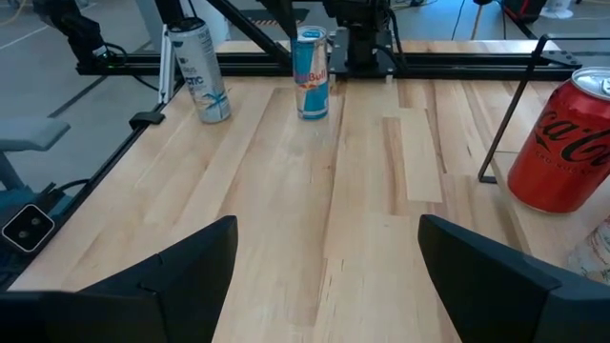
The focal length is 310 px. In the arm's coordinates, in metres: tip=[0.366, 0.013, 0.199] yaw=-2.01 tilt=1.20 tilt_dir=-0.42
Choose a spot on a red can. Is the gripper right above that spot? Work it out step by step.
Red can: pixel (562, 143)
Spot straight below the gripper: below the picture
Error right in the picture ~ 0.196 m
Error up in the picture ~ 0.133 m
Picture right, in the arm's axes = (cos(yaw), sin(yaw)) = (cos(-2.01), sin(-2.01)) = (-0.425, -0.905)
Picture up, in the arm's axes = (-sin(yaw), cos(yaw)) = (0.905, -0.425)
Move = error right * picture right + error up * picture up = 0.196 * (-0.425, -0.905) + 0.133 * (0.905, -0.425) = (0.037, -0.234) m
Target = tip + move = (0.366, 0.013) + (0.037, -0.234) = (0.403, -0.221) m
Distance to move = sqrt(0.037**2 + (-0.234)**2) = 0.237 m
Lined up (within 0.02 m)? 0.237 >= 0.02, so no
